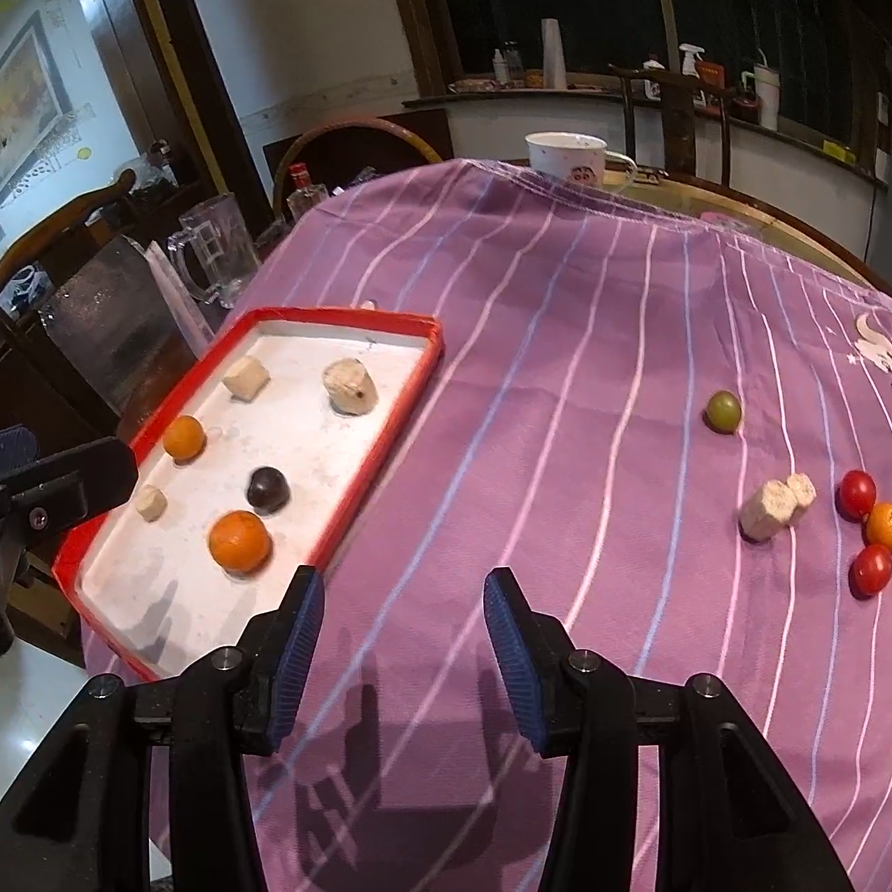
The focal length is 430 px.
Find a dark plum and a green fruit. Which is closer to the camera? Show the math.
Dark plum: at (268, 488), depth ≈ 25.3 cm
Green fruit: at (725, 411), depth ≈ 21.7 cm
Compare the depths: 21.7 < 25.3
Closer to the camera: green fruit
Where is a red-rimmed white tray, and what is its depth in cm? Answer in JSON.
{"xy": [387, 430], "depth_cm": 25.2}
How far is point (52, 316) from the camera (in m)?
0.458
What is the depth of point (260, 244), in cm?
65.5
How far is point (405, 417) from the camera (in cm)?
27.6
